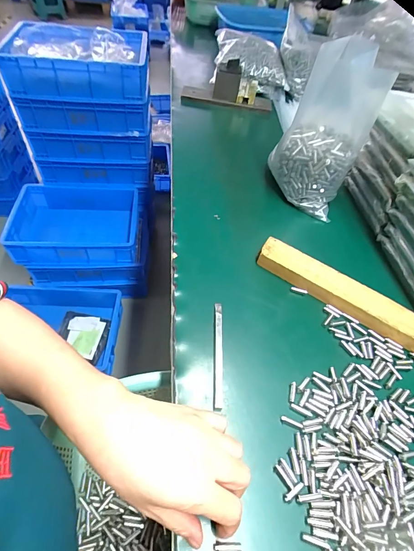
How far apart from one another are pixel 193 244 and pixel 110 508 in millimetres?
342

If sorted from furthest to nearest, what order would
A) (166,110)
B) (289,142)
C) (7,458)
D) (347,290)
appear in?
(166,110) → (289,142) → (347,290) → (7,458)

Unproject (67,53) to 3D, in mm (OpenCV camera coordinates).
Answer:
(-431, -686, 962)

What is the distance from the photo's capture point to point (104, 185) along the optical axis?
116.8 cm

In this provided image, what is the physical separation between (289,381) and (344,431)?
66 millimetres

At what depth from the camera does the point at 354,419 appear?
0.307 meters

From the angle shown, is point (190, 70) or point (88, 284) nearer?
point (190, 70)

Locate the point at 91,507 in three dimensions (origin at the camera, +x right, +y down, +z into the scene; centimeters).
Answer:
(-13.3, 26.8, 35.9)

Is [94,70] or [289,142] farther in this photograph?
[94,70]

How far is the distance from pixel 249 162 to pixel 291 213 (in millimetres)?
163

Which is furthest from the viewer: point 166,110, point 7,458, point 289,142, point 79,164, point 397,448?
point 166,110

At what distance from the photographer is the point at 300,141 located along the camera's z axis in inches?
18.28

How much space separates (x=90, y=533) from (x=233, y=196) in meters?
0.495

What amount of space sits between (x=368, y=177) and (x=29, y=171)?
1.491m

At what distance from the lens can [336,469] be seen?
0.925ft

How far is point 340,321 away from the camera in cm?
38.6

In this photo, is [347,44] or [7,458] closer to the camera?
[7,458]

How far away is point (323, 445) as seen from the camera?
295mm

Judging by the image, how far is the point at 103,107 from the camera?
0.956 m

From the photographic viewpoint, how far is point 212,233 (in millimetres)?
474

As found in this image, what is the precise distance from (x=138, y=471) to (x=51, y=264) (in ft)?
3.251

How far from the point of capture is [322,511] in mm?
263

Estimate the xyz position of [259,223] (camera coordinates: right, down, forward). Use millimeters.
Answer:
(84, -83, 501)
